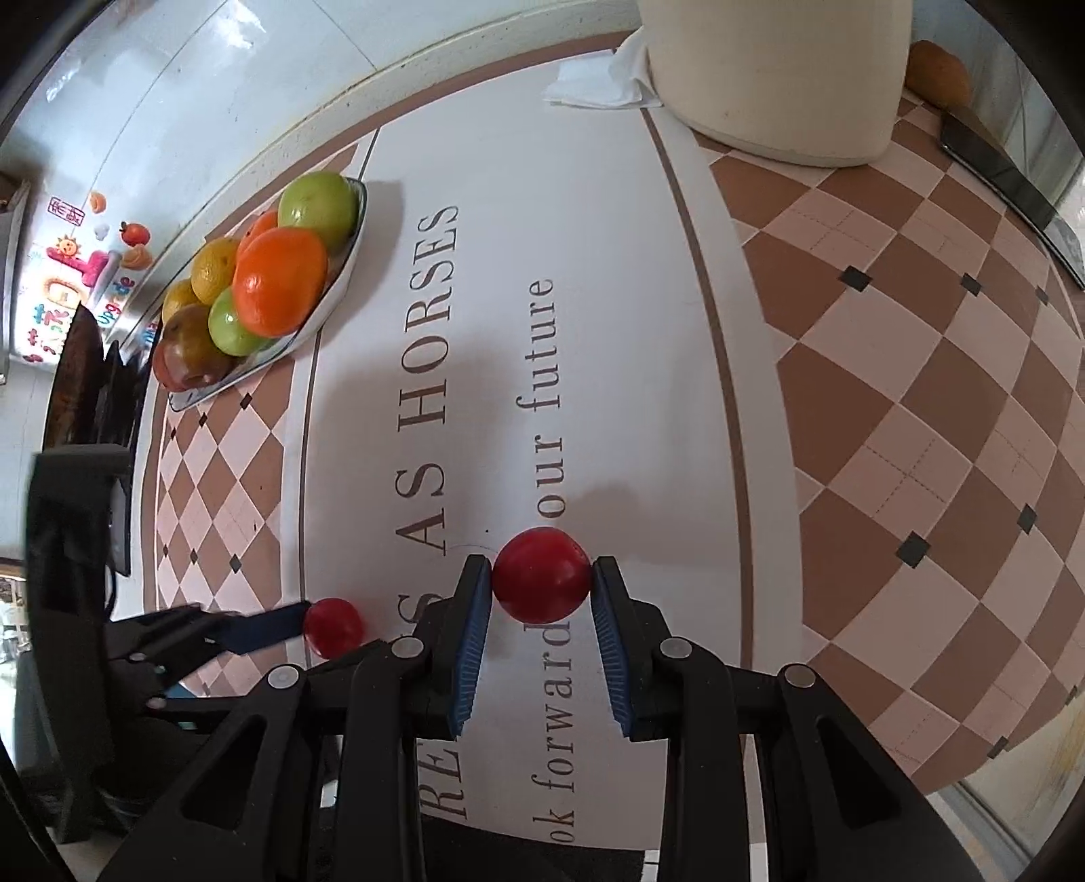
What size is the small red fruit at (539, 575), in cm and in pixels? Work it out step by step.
True size ≈ 2.7 cm
Opposite edges: (507, 543), (574, 610)
Size in pixels = sqrt((574 - 507)^2 + (610 - 543)^2) = 95 px
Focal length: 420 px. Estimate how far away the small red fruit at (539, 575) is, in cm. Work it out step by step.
Distance = focal length * true size / size in pixels = 420 * 2.7 / 95 = 11.9 cm
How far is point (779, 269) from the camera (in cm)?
14.9
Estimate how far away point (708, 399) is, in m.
0.152
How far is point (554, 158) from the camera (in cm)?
20.0
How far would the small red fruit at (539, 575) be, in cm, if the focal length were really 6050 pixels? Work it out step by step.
Distance = focal length * true size / size in pixels = 6050 * 2.7 / 95 = 171.9 cm
